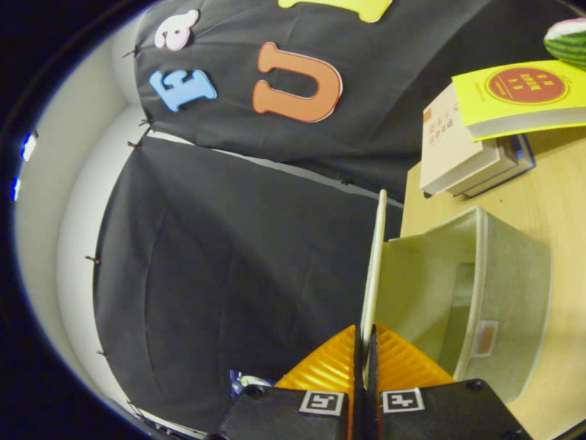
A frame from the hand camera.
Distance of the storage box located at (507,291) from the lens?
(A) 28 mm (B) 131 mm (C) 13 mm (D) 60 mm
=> B
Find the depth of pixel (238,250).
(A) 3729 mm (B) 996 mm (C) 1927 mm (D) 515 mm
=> B
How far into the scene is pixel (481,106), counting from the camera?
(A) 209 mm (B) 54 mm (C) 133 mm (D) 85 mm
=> A
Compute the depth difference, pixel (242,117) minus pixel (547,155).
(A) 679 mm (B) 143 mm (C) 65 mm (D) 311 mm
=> A
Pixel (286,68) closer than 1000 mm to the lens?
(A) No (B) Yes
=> B
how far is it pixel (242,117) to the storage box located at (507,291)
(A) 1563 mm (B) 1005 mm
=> B
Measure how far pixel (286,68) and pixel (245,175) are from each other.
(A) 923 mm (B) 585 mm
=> B
